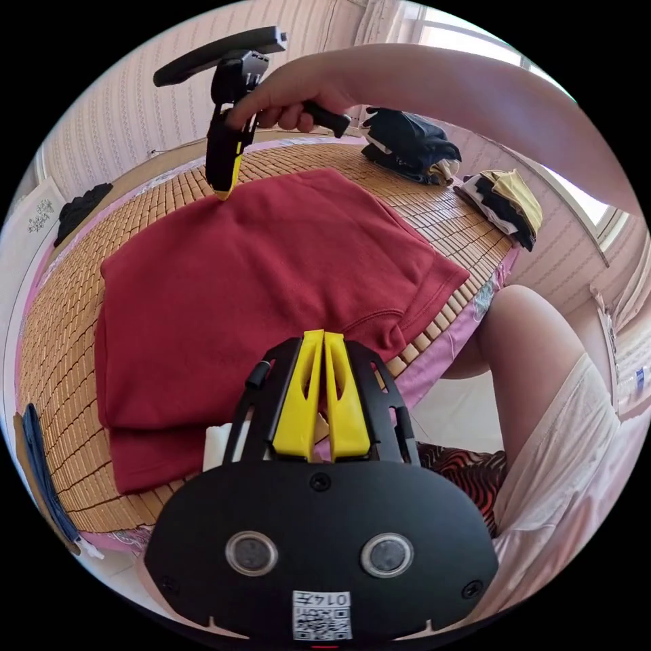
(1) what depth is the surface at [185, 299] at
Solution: 145 mm
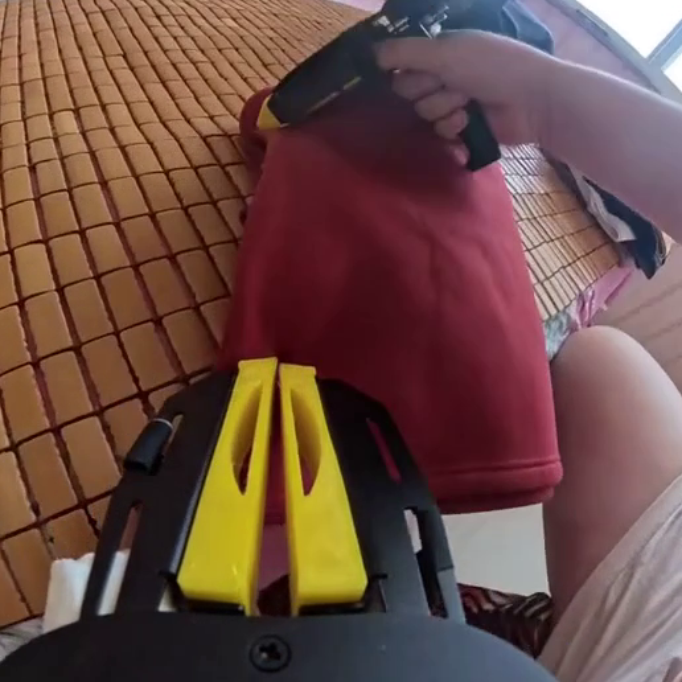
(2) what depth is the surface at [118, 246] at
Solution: 188 mm
